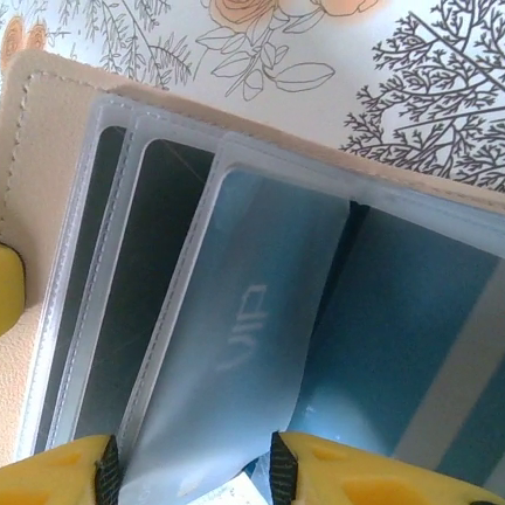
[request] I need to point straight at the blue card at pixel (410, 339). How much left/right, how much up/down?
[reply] 48 millimeters right and 17 millimeters up.
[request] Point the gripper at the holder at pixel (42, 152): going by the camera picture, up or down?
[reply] Up in the wrist-cam view.
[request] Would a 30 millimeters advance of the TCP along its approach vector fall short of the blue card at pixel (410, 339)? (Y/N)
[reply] N
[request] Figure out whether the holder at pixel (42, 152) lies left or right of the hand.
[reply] Should be left.
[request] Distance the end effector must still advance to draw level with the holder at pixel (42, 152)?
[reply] 15 millimeters from the fingertips.
